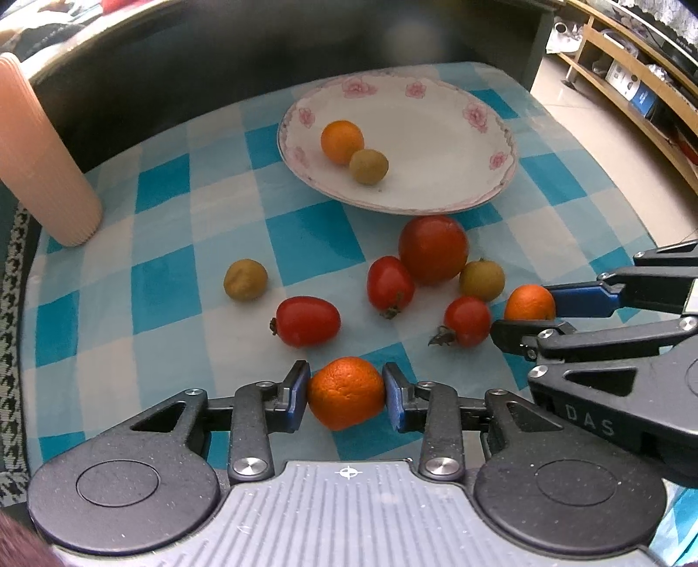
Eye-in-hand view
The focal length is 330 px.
> Guess how far point <555, 357> is from the lens. In cm, please.
10.7 cm
> How far is it from point <235, 32> over to the plate located at <458, 144> in cm?
22.6 cm
> Is point <85, 159> or is point <235, 32> the farther one from the camera?
Point <85, 159>
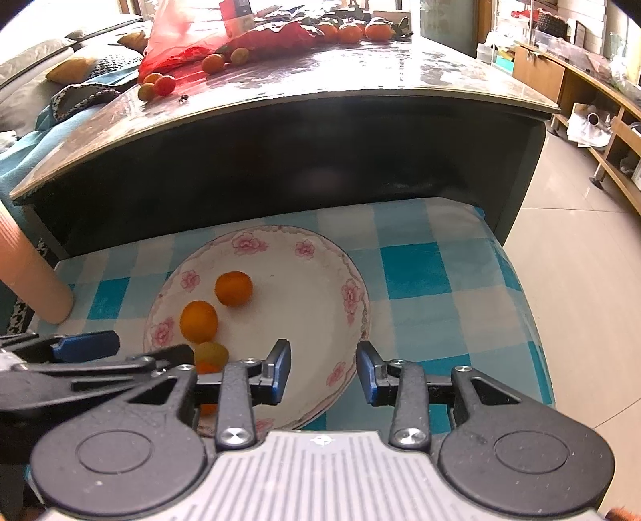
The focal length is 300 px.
> Guess how far the dark table located at <321, 80> is from the lens. In cm, please.
21.0 cm
> How far is it from the dark table located at <321, 80> over to the red bag located at <180, 44> in cm?
52.5 cm
> Is the red bag located at <180, 44> or is point <204, 279> the farther one from the camera?
The red bag located at <180, 44>
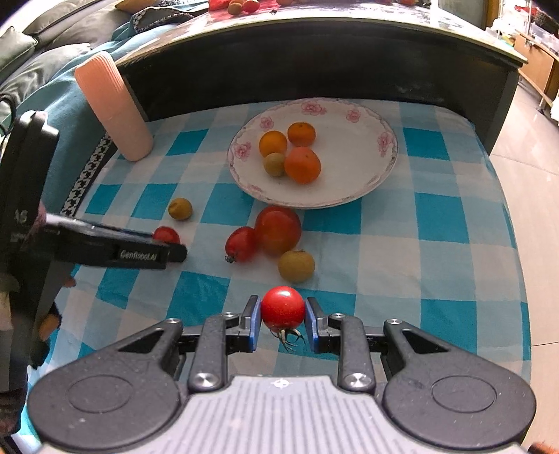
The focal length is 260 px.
> Guess how far the round cherry tomato located at <282, 306> is from the lens. In cm, please.
13.1 cm
> How far is it from the round cherry tomato located at <282, 306> over to the plate located at <349, 199> in cm?
12.2 cm
> Is point <80, 217> or is the plate located at <349, 199> the farther one from the camera?
Point <80, 217>
